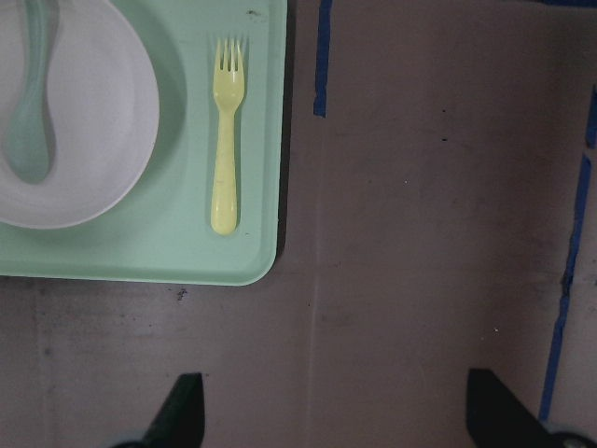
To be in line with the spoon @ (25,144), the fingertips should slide 9.4 inches to the left.
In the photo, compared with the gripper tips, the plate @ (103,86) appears higher.
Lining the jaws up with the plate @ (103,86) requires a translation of 6.8 inches to the left and 5.8 inches up.
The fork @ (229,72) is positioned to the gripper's left.
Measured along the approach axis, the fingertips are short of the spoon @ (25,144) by 8.2 inches.
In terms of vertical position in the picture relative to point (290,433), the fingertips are further up.
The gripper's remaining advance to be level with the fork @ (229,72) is 8.2 inches.
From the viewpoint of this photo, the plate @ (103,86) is 13.9 inches away.
